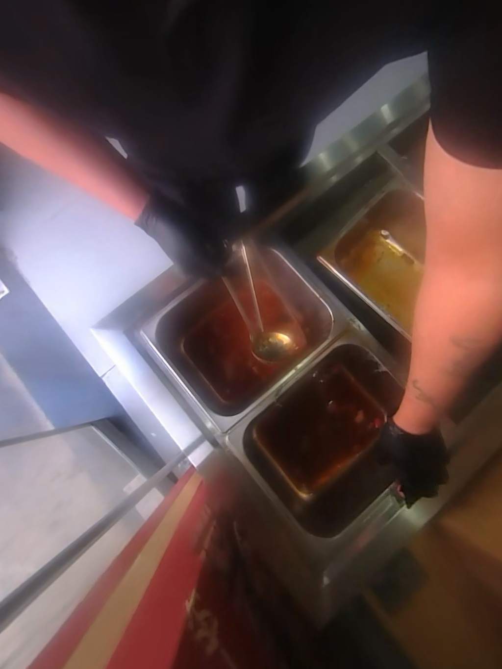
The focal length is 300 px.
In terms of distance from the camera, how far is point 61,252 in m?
1.714

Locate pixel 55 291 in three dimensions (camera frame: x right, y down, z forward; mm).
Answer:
(-1031, -228, 1584)

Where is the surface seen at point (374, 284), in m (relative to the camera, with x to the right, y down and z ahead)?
(0.308, -0.124, 0.749)

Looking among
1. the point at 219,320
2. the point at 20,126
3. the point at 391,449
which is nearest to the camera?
the point at 20,126

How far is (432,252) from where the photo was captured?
0.308 metres

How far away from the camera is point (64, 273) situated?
167.3 centimetres

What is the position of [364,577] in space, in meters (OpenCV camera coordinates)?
(0.194, 0.414, 0.511)

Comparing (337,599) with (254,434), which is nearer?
(337,599)

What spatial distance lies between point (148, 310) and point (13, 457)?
1129 millimetres

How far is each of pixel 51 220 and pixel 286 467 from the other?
1921mm

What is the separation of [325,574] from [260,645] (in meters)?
0.136

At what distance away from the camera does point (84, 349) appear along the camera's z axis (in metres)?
1.391

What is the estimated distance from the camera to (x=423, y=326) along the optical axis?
0.357m

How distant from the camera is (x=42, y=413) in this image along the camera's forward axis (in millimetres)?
1321

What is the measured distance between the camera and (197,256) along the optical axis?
0.452m

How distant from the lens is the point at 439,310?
327 millimetres

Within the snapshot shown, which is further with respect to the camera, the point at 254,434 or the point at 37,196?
the point at 37,196

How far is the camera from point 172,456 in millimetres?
1248

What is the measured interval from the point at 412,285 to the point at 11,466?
5.158ft

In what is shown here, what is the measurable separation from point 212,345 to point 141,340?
192 mm

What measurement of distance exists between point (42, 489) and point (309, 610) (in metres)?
1.183

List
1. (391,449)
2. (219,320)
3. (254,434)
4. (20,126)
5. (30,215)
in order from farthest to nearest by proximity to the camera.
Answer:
(30,215), (219,320), (254,434), (391,449), (20,126)

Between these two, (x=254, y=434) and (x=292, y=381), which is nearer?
(x=292, y=381)
